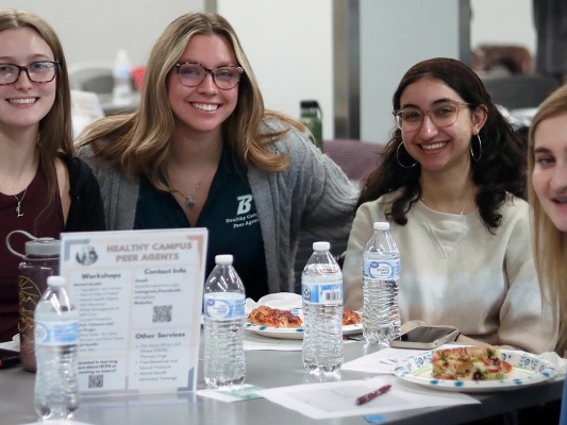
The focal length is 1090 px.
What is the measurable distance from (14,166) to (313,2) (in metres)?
2.32

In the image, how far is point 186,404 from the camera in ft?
5.92

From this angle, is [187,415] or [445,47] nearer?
[187,415]

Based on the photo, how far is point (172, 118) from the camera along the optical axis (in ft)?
9.60

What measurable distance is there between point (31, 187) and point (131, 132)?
40cm

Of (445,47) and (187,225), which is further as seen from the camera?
(445,47)

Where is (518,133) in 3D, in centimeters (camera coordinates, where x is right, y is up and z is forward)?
(64, 21, 295)

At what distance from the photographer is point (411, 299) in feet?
8.63

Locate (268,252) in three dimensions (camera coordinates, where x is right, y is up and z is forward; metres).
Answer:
(-0.04, -0.11, 3.03)

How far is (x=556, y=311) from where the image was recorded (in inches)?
81.0

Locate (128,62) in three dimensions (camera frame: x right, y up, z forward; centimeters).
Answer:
(-115, 111, 798)

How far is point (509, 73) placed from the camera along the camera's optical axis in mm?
7500

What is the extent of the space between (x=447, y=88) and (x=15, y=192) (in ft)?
3.55

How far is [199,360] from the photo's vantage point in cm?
211

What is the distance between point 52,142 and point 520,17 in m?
7.79

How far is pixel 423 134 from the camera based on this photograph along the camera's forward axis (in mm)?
2626

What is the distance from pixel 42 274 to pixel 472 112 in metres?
1.24

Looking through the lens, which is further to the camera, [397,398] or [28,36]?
[28,36]

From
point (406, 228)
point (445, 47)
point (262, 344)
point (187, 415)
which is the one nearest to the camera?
point (187, 415)

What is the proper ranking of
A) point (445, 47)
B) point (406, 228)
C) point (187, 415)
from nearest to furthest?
point (187, 415)
point (406, 228)
point (445, 47)

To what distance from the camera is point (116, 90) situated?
24.7ft

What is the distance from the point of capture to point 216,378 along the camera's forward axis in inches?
76.1

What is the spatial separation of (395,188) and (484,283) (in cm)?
36
